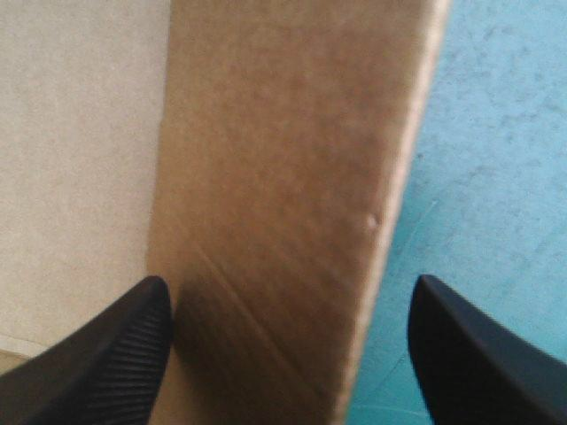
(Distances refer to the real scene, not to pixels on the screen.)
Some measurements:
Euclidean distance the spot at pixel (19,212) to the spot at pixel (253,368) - 5.3 in
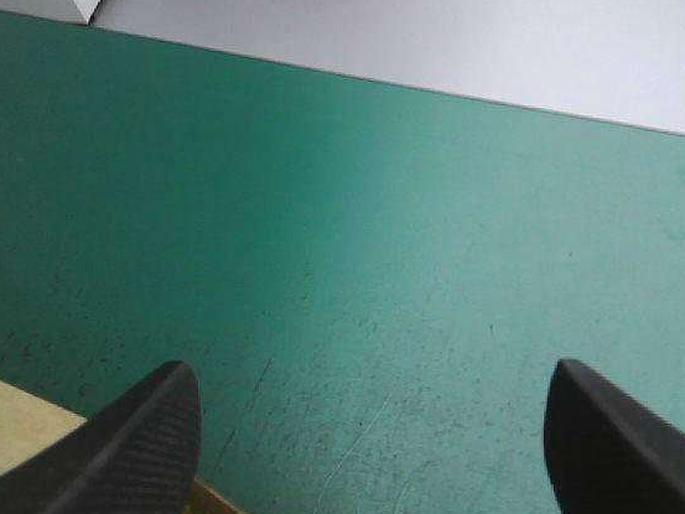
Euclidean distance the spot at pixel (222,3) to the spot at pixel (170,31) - 2.4 in
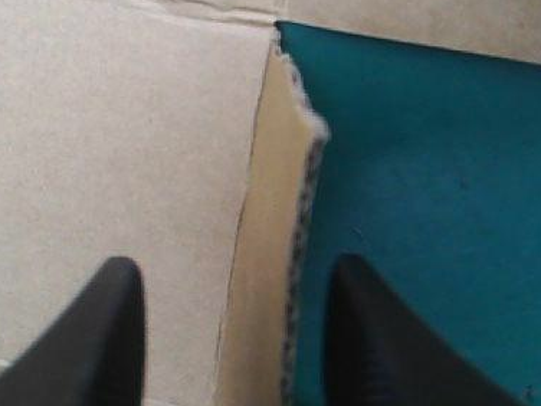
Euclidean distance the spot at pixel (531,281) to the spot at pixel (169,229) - 3.4 in
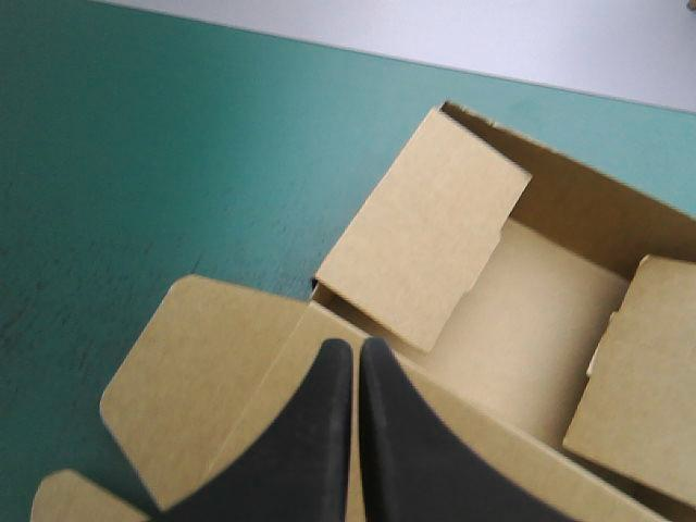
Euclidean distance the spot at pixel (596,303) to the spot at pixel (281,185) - 12.3 in
